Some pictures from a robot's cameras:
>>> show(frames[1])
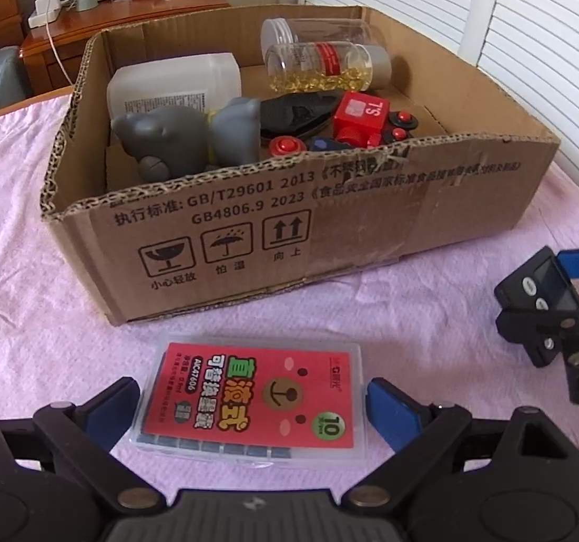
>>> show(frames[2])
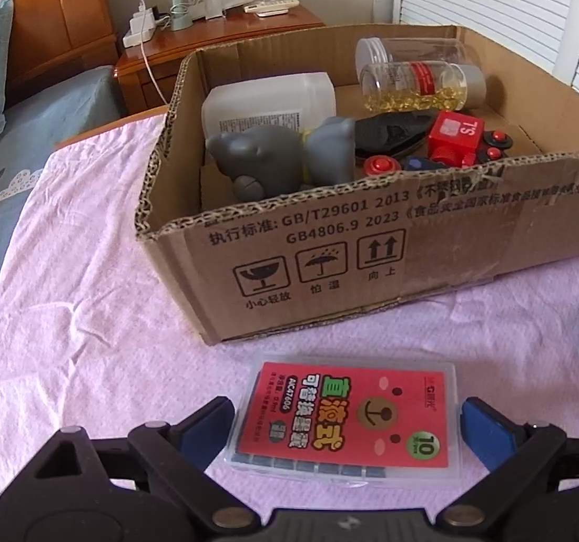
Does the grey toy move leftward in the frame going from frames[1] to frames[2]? no
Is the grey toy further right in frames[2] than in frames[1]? yes
